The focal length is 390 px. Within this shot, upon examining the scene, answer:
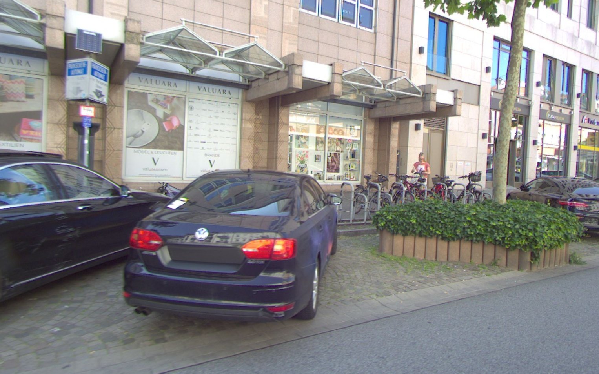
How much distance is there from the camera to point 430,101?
513 inches

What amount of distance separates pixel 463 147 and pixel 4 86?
18.2 m

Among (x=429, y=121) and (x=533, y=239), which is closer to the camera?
(x=533, y=239)

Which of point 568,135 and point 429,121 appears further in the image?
point 568,135

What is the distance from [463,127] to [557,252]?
13443mm

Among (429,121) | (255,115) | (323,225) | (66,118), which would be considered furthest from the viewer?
(429,121)

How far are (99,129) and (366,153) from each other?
31.8 feet

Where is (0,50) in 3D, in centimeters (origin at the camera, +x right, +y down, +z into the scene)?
(-754, -332, 1001)

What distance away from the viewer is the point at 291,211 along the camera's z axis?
3.69 meters

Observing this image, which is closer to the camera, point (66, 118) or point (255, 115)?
point (66, 118)

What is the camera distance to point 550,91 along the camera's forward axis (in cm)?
2311

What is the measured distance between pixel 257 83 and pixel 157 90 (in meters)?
3.04

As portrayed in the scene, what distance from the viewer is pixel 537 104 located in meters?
22.5

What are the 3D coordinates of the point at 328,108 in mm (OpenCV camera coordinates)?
(1216, -3129, 15724)

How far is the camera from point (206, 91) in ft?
41.4

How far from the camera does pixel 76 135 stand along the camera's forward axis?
1141cm

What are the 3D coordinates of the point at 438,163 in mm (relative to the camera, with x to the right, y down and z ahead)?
(6790, -1115, 18498)

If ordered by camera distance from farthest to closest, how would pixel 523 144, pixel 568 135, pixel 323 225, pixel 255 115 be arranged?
pixel 568 135 > pixel 523 144 > pixel 255 115 > pixel 323 225

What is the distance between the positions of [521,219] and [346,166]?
10.3m

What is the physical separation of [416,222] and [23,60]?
1051cm

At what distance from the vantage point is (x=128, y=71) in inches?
449

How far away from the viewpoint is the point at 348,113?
15.5 metres

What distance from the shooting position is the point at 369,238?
7887 mm
